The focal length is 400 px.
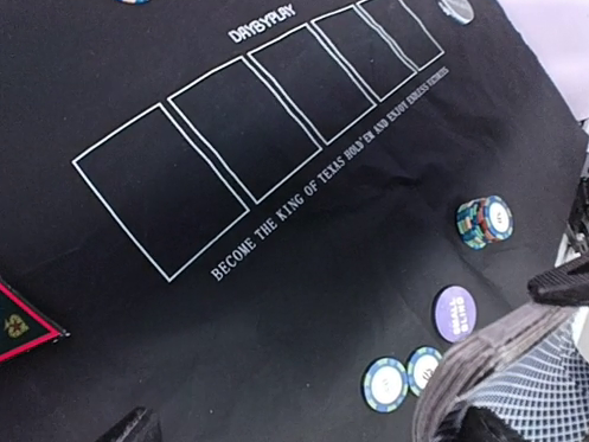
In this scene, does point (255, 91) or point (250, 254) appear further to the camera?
point (255, 91)

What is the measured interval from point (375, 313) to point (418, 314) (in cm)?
4.2

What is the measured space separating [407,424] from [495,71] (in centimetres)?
42.6

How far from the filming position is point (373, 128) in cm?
32.6

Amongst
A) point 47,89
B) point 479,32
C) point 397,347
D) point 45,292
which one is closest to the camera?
point 45,292

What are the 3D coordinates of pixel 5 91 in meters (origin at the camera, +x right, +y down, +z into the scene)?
(-0.188, -0.084, 0.208)

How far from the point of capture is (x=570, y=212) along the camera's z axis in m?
0.44

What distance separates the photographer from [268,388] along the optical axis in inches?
9.24

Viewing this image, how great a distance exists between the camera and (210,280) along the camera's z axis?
0.24 metres

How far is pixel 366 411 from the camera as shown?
257mm

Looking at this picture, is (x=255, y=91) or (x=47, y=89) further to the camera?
(x=255, y=91)

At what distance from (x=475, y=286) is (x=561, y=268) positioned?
221mm

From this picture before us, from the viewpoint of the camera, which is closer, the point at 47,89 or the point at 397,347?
the point at 47,89

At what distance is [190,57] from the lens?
0.889 ft

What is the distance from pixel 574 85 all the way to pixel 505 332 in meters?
0.69

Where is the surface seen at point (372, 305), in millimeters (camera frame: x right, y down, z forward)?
(56, 60, 281)

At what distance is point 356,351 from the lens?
0.872 ft

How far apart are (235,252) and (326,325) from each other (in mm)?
77

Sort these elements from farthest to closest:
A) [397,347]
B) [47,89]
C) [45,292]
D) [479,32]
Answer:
[479,32] → [397,347] → [47,89] → [45,292]

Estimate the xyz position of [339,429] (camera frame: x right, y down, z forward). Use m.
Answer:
(0.029, 0.140, 0.245)

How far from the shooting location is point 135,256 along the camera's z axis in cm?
22.3

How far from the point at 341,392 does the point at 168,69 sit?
0.828 feet

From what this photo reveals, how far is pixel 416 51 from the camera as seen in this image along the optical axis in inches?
15.04
